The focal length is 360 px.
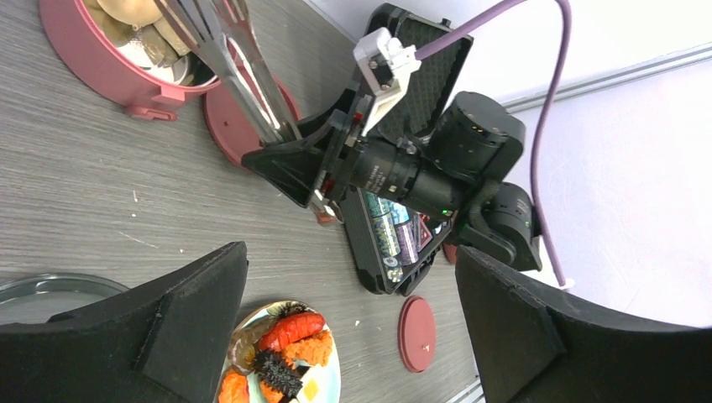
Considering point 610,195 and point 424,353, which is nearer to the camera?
point 424,353

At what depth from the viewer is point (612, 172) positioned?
2.818 feet

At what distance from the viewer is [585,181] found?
0.888m

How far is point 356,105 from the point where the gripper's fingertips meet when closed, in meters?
0.182

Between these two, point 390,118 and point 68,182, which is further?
point 390,118

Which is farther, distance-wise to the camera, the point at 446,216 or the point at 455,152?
the point at 446,216

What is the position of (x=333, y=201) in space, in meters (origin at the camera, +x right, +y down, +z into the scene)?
(-0.021, -0.002, 0.347)

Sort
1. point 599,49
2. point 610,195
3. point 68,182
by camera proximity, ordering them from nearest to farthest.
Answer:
point 68,182
point 599,49
point 610,195

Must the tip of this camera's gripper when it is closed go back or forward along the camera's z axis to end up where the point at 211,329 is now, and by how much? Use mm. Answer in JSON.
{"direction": "back", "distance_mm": 38}

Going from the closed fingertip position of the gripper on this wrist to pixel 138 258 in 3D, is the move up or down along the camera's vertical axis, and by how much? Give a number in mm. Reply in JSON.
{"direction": "down", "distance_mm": 31}

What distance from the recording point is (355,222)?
559 millimetres

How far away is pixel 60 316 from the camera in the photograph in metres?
0.072

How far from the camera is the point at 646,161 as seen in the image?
82.5 centimetres

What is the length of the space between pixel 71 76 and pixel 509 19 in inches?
27.74

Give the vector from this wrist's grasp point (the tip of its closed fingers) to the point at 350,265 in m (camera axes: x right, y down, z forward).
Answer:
(-0.006, 0.080, 0.428)

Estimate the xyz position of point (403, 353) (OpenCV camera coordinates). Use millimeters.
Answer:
(87, 272, 661)

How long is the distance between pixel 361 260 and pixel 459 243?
0.874 feet

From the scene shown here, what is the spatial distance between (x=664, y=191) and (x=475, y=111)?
78.4 centimetres

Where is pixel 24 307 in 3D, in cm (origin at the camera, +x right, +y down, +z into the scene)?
(-23.8, 7.5, 25.9)

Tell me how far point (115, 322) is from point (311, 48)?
1.923 feet

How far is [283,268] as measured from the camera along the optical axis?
0.464 metres

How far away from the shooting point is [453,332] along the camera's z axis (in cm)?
86.6

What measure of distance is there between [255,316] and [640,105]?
38.46 inches

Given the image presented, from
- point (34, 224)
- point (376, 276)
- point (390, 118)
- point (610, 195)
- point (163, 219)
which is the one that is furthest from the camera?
point (610, 195)

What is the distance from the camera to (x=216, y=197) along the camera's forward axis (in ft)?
1.317

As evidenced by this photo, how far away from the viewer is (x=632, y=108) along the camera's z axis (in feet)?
2.815

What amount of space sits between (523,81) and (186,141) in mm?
839
